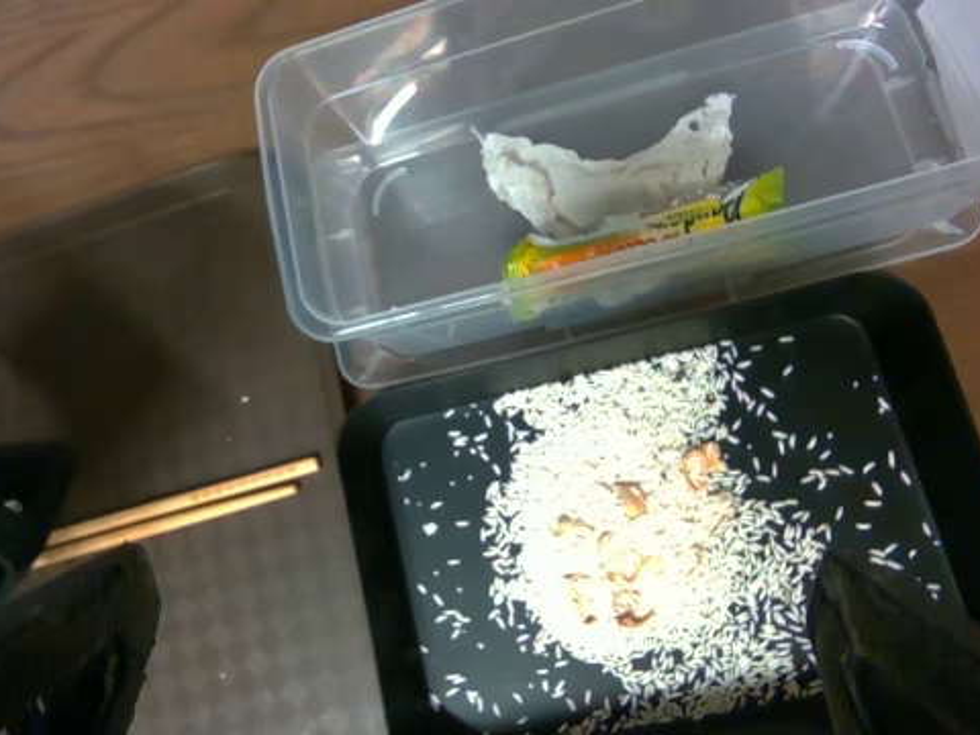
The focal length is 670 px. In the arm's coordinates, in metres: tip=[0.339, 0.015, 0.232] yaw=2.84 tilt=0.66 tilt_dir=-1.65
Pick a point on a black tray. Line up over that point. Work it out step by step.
Black tray: pixel (872, 307)
Spot straight below the gripper: (557, 535)
Offset right in the picture ≈ 0.150 m
Offset up in the picture ≈ 0.105 m
Picture right, in the arm's axes = (cos(yaw), sin(yaw)) = (cos(2.84), sin(2.84)) = (-0.955, 0.297)
Picture up, in the arm's axes = (-sin(yaw), cos(yaw)) = (-0.297, -0.955)
Move = offset right × picture right + offset up × picture up = 0.150 × (-0.955, 0.297) + 0.105 × (-0.297, -0.955) = (-0.174, -0.056) m
Goal = tip + move = (0.339, 0.015) + (-0.174, -0.056) = (0.165, -0.041) m
Length of the move = √((-0.174)² + (-0.056)²) = 0.183 m
Lined up before the move (within 0.02 m)? 0.183 ≥ 0.02, so no
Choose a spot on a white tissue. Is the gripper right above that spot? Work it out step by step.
White tissue: pixel (564, 190)
Spot straight below the gripper: (557, 535)
Offset right in the picture ≈ 0.008 m
Offset up in the picture ≈ 0.168 m
Picture right, in the arm's axes = (cos(yaw), sin(yaw)) = (cos(2.84), sin(2.84)) = (-0.955, 0.297)
Picture up, in the arm's axes = (-sin(yaw), cos(yaw)) = (-0.297, -0.955)
Move = offset right × picture right + offset up × picture up = 0.008 × (-0.955, 0.297) + 0.168 × (-0.297, -0.955) = (-0.058, -0.158) m
Goal = tip + move = (0.339, 0.015) + (-0.058, -0.158) = (0.281, -0.143) m
Length of the move = √((-0.058)² + (-0.158)²) = 0.168 m
Lined up (within 0.02 m)? 0.168 ≥ 0.02, so no
